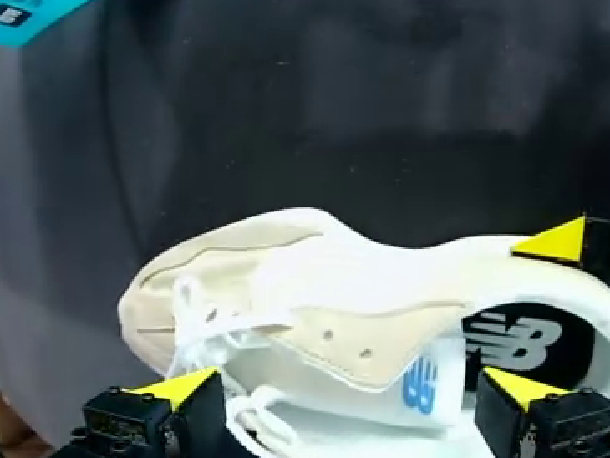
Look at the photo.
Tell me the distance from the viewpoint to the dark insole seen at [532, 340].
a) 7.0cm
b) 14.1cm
b
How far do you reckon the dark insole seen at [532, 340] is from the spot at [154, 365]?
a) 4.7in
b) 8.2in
b
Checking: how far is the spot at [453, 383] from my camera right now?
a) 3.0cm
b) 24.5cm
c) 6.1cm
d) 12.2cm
d
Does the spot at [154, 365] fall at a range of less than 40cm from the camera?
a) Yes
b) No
a
